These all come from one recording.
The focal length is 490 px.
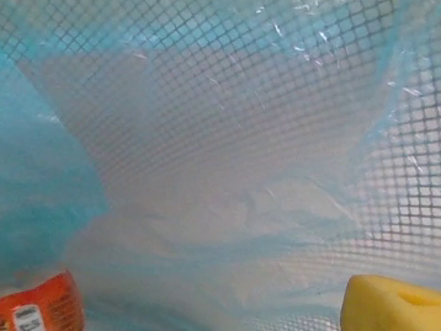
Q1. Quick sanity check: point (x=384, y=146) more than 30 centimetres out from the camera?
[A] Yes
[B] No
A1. [B]

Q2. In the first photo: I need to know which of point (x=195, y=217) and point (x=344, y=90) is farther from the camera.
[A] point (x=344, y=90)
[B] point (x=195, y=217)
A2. [B]

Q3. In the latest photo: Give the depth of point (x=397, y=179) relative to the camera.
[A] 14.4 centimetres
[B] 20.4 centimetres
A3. [A]

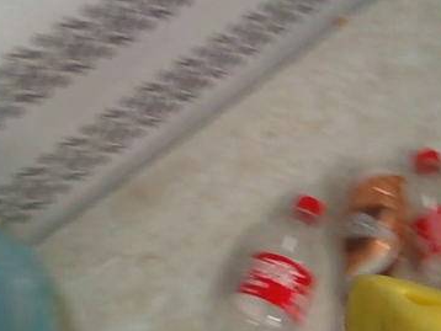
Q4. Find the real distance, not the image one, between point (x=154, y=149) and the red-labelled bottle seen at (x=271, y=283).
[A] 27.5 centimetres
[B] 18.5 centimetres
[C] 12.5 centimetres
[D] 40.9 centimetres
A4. [A]

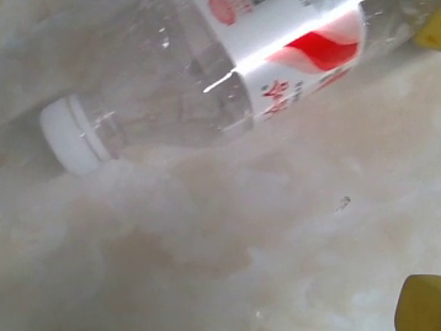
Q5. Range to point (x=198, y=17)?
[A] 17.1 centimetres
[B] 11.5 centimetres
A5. [A]

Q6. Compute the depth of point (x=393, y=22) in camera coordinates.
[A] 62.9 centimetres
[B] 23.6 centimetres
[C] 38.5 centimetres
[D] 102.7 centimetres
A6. [B]

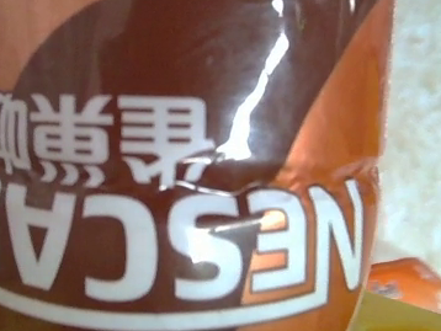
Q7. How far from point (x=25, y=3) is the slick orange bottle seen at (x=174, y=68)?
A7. 2.2 centimetres

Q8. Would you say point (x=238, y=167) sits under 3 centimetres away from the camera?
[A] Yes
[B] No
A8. [B]

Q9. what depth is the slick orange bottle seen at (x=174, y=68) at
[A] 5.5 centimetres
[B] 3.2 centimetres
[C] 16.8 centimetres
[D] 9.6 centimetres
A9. [A]

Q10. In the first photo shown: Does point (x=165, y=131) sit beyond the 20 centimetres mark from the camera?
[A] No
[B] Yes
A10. [A]

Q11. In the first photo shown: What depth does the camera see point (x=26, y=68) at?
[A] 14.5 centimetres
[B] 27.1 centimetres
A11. [A]

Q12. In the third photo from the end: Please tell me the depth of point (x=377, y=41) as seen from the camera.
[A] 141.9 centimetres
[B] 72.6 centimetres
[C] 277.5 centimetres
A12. [B]

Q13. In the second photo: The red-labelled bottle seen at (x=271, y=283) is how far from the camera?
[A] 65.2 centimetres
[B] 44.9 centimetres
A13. [B]

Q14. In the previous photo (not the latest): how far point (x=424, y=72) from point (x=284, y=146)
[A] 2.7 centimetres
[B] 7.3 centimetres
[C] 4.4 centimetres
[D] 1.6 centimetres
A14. [B]

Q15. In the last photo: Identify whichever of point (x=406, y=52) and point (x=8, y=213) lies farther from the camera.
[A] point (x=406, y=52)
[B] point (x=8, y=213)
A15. [A]

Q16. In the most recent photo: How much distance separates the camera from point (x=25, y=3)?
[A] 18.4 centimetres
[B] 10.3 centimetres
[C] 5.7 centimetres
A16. [C]

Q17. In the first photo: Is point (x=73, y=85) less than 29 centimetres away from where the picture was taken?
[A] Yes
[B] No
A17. [A]

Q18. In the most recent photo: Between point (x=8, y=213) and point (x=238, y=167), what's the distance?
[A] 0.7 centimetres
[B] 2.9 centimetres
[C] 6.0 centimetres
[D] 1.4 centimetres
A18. [B]

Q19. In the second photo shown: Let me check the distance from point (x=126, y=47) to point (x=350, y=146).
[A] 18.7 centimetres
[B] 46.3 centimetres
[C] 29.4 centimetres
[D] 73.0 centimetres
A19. [C]

